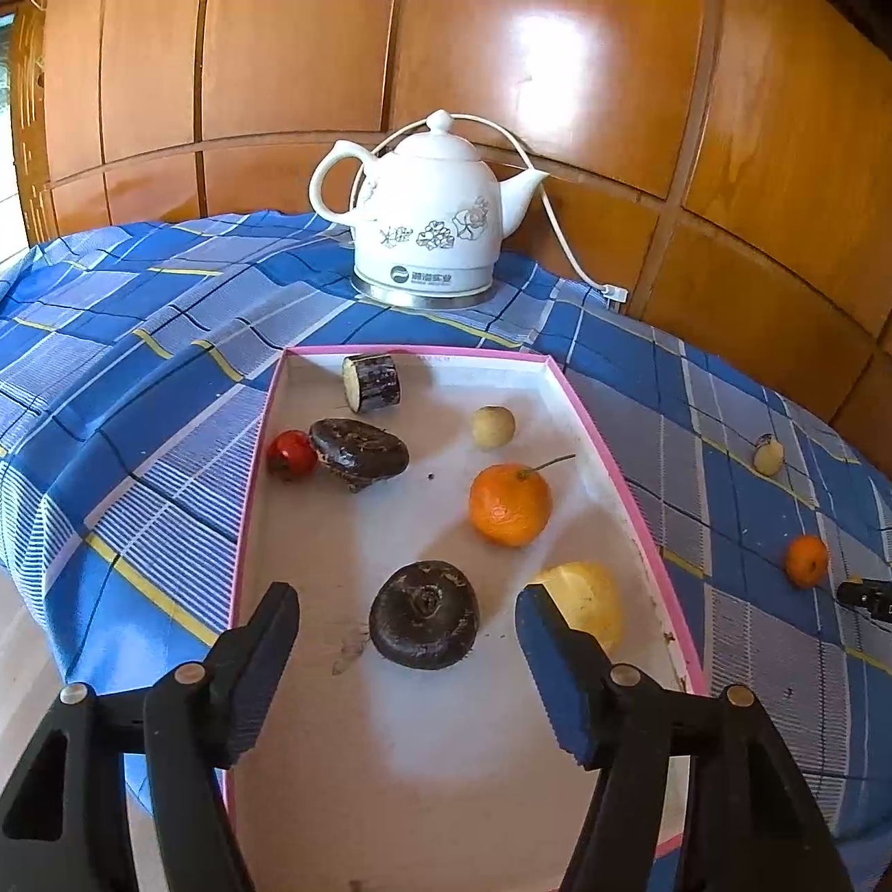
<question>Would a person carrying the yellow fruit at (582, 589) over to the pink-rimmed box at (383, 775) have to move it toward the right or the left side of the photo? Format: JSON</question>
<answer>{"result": "left"}</answer>
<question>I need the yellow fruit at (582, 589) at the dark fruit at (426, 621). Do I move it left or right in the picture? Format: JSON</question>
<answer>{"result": "left"}</answer>
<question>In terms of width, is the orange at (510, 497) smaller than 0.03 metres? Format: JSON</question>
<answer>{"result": false}</answer>
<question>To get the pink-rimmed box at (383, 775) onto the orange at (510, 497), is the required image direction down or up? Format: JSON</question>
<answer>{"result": "up"}</answer>
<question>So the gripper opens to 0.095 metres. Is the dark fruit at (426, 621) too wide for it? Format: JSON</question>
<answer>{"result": false}</answer>
